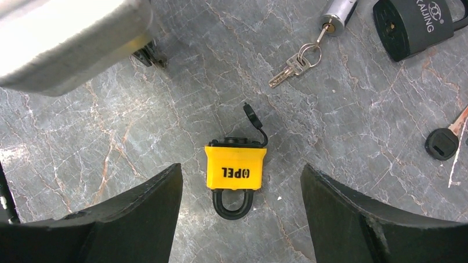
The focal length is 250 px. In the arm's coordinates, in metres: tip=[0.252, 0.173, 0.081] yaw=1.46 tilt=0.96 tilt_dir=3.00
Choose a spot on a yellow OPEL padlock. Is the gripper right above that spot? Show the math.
Yellow OPEL padlock: at (234, 165)
Going straight down, the gripper lands at: (239, 165)
Error right in the picture ≈ -0.004 m
Error up in the picture ≈ 0.000 m
Picture right, in the arm's axes = (cos(yaw), sin(yaw)) = (cos(1.46), sin(1.46)) = (0.111, 0.994)
Picture up, in the arm's axes = (-sin(yaw), cos(yaw)) = (-0.994, 0.111)
Move = error right × picture right + error up × picture up = -0.004 × (0.111, 0.994) + 0.000 × (-0.994, 0.111) = (0.000, -0.004) m
New position = tip + move = (0.252, 0.173) + (0.000, -0.004) = (0.252, 0.169) m
Distance to move = √(0.000² + (-0.004)²) = 0.004 m
Lined up (within 0.02 m)? 0.004 < 0.02, so yes
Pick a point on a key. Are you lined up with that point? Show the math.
Key: at (297, 63)
Going straight down, the gripper lands at: (239, 165)
Error right in the picture ≈ 0.053 m
Error up in the picture ≈ 0.091 m
Picture right, in the arm's axes = (cos(yaw), sin(yaw)) = (cos(1.46), sin(1.46)) = (0.111, 0.994)
Picture up, in the arm's axes = (-sin(yaw), cos(yaw)) = (-0.994, 0.111)
Move = error right × picture right + error up × picture up = 0.053 × (0.111, 0.994) + 0.091 × (-0.994, 0.111) = (-0.085, 0.063) m
New position = tip + move = (0.252, 0.173) + (-0.085, 0.063) = (0.167, 0.236) m
Distance to move = √((-0.085)² + 0.063²) = 0.106 m
Lined up (within 0.02 m)? 0.106 ≥ 0.02, so no
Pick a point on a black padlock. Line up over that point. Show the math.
Black padlock: at (415, 25)
Going straight down, the gripper lands at: (239, 165)
Error right in the picture ≈ 0.146 m
Error up in the picture ≈ 0.116 m
Picture right, in the arm's axes = (cos(yaw), sin(yaw)) = (cos(1.46), sin(1.46)) = (0.111, 0.994)
Picture up, in the arm's axes = (-sin(yaw), cos(yaw)) = (-0.994, 0.111)
Move = error right × picture right + error up × picture up = 0.146 × (0.111, 0.994) + 0.116 × (-0.994, 0.111) = (-0.099, 0.158) m
New position = tip + move = (0.252, 0.173) + (-0.099, 0.158) = (0.153, 0.331) m
Distance to move = √((-0.099)² + 0.158²) = 0.186 m
Already lined up (within 0.02 m)? 0.186 ≥ 0.02, so no
